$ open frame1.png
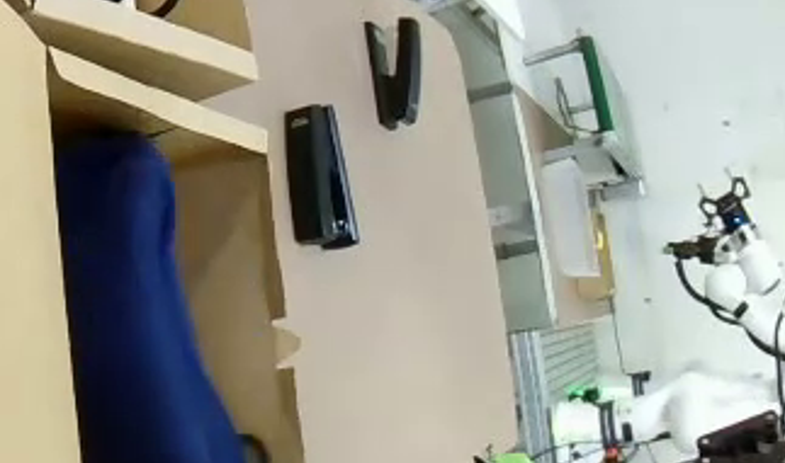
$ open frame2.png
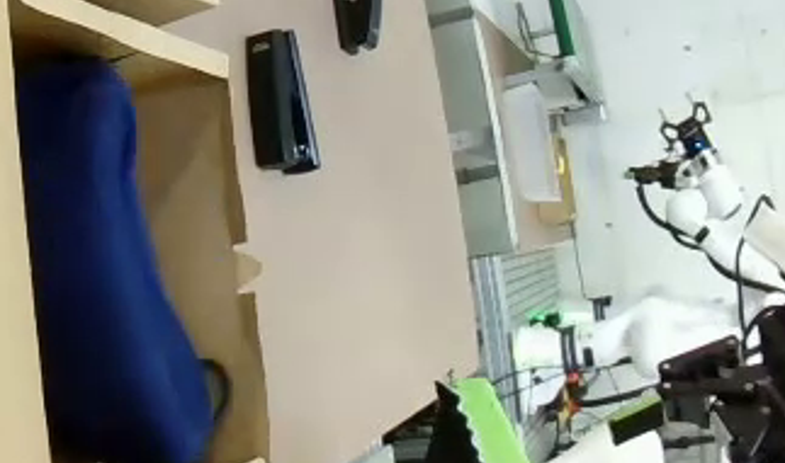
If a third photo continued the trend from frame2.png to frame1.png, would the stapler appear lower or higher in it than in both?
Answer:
Lower.
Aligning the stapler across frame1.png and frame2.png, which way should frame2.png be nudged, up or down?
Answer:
Down.
